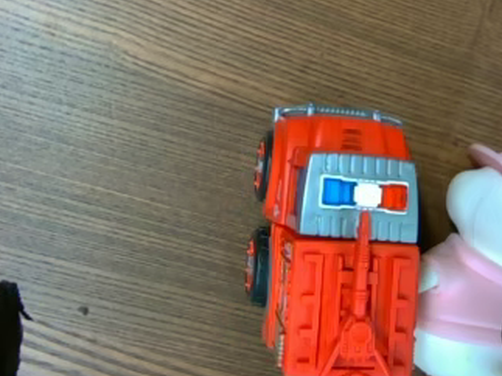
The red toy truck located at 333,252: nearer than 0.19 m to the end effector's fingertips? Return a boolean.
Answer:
true
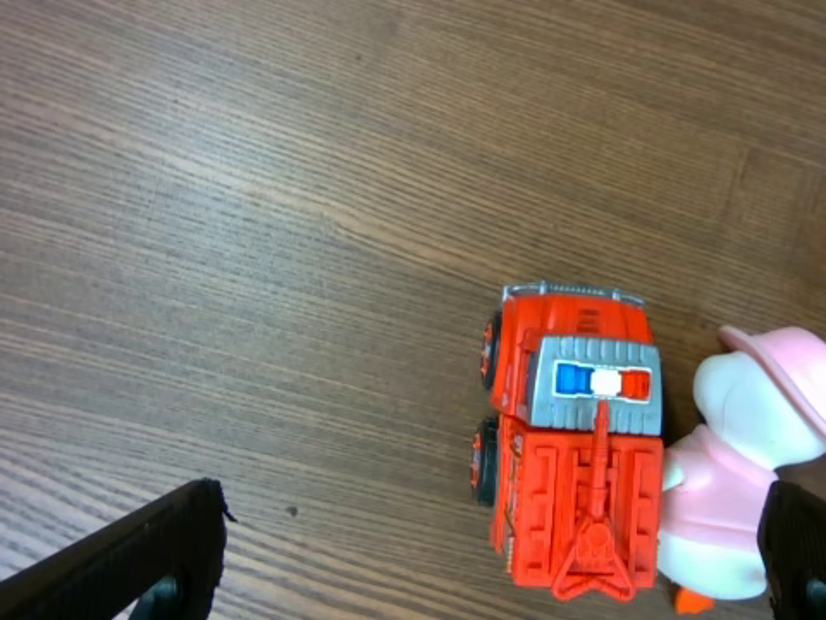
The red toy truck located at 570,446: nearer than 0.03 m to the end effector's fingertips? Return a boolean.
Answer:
false
